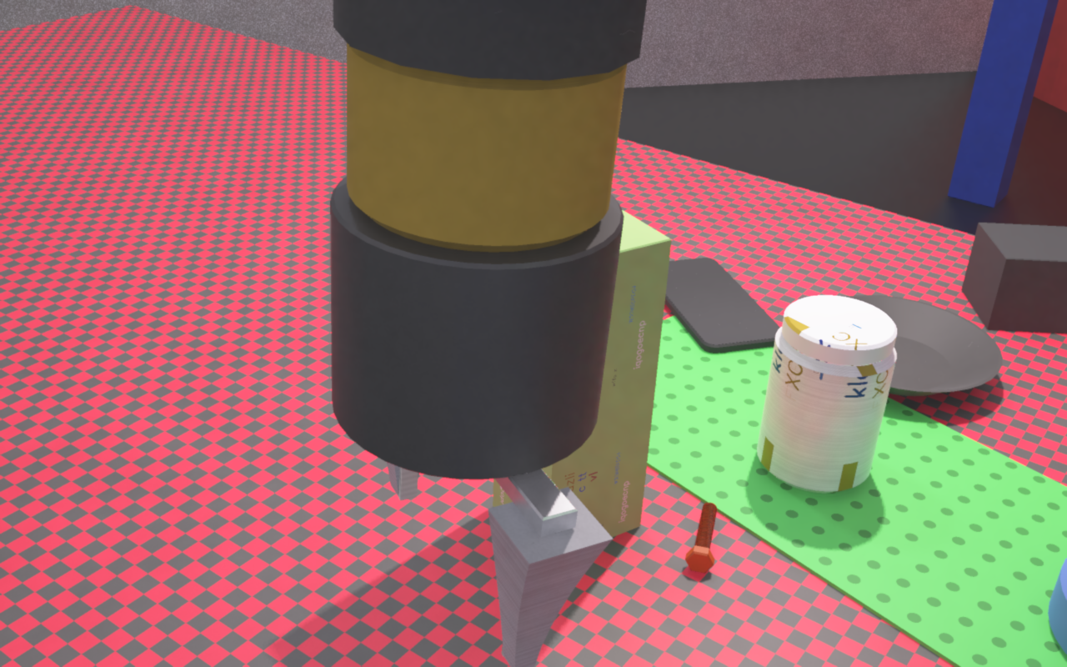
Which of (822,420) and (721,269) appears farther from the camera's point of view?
(721,269)

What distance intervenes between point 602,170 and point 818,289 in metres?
0.83

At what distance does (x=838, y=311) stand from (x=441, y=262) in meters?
0.55

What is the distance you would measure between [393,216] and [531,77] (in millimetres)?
46

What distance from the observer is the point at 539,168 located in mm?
242

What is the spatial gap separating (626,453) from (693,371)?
22.6 centimetres

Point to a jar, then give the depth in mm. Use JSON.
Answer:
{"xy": [827, 393], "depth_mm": 725}

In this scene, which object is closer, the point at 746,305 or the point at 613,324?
the point at 613,324

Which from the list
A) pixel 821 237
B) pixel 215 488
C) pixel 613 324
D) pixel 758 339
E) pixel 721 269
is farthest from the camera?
pixel 821 237

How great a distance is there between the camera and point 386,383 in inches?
10.53

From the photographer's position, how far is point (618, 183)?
1.26m

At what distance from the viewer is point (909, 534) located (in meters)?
0.73

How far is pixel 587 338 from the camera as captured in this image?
0.27 m

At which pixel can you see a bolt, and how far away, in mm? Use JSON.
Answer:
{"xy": [703, 541], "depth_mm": 705}

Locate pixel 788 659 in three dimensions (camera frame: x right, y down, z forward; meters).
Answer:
(0.145, 0.185, 0.637)

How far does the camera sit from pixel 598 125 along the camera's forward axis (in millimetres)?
248

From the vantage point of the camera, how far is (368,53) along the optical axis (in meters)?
0.24

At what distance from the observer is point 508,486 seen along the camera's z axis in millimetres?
280

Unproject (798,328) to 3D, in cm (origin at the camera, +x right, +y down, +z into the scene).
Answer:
(17.3, -0.4, 72.9)
